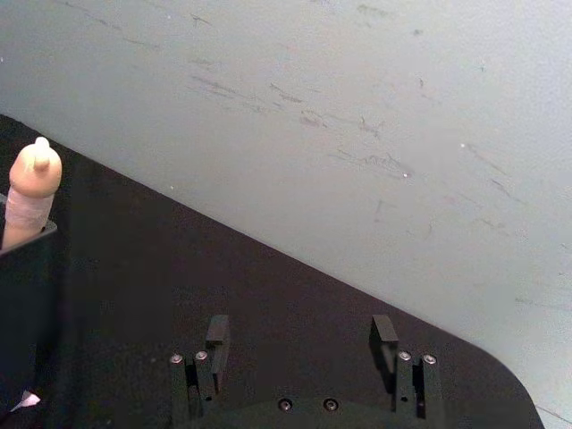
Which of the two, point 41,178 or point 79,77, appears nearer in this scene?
point 41,178

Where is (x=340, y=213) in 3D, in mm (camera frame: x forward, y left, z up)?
(419, -68, 2)

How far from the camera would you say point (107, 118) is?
0.461 metres

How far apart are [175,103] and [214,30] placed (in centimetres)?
9.6

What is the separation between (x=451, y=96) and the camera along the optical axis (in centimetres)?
34.4

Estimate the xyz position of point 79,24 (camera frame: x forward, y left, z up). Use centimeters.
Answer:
(42.5, 24.9, 23.2)

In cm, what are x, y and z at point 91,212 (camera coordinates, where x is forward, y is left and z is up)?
(38.0, 20.9, 0.3)

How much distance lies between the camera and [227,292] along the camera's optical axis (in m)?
0.349

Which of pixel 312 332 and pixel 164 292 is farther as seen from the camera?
pixel 312 332

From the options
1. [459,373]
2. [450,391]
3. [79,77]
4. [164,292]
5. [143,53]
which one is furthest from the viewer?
[79,77]

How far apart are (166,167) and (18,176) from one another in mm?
334

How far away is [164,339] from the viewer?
0.921 ft

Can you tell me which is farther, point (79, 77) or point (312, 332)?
point (79, 77)

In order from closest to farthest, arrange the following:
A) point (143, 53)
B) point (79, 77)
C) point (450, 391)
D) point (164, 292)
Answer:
1. point (164, 292)
2. point (450, 391)
3. point (143, 53)
4. point (79, 77)

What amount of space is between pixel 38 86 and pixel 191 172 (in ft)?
0.805

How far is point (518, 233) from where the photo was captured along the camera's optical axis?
373 mm

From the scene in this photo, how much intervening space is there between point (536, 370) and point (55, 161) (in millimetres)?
533

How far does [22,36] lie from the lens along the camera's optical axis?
1.486 ft

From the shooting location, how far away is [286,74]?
38.0cm

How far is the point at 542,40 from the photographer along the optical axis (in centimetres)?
30.9

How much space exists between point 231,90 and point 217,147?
0.070 meters

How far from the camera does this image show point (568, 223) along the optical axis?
0.357m

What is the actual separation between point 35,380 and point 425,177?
1.239 ft
